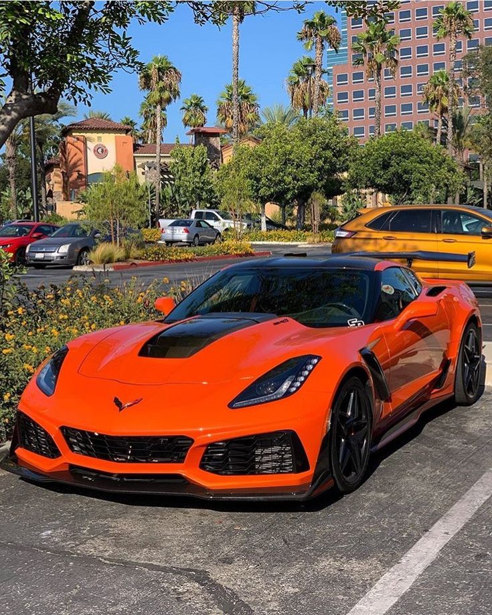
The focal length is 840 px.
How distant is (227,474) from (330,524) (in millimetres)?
598

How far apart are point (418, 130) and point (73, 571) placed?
5498 centimetres

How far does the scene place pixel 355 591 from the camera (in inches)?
135

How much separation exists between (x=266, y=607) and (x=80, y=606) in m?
0.74

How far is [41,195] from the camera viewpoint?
69.8m

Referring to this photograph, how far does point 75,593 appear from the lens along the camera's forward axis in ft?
11.3

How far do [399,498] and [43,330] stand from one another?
3985 millimetres

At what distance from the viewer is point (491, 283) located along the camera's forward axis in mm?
13883

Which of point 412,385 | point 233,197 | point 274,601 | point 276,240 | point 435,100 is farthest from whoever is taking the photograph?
point 435,100

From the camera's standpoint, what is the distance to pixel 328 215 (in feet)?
206

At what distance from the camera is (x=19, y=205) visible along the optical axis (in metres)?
63.7

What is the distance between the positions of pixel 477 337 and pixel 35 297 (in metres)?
4.56

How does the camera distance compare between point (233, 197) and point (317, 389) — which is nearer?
point (317, 389)

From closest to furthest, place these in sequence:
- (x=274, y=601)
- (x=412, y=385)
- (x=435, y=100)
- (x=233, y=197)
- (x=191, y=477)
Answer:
1. (x=274, y=601)
2. (x=191, y=477)
3. (x=412, y=385)
4. (x=233, y=197)
5. (x=435, y=100)

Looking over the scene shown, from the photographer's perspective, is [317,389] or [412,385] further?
[412,385]

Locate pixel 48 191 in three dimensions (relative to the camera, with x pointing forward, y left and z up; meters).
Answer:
(71.81, 16.98, 9.96)

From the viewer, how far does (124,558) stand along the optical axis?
3855 mm

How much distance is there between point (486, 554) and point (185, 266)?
23.1 m

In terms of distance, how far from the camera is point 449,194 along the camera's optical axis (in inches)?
2394

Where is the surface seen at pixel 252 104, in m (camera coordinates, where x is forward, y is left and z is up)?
(71.69, -0.52, 17.46)

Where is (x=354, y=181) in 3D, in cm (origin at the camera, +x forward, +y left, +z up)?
(5428, -705, 818)

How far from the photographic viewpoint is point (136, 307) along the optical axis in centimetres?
895

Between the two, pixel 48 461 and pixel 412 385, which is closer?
pixel 48 461
